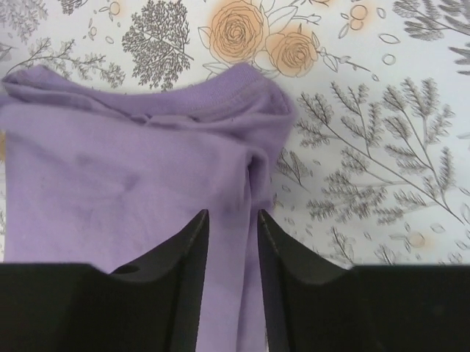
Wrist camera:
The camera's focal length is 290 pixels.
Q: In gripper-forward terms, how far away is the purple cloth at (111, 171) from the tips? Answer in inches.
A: 2.3 in
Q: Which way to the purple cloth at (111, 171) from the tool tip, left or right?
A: Left
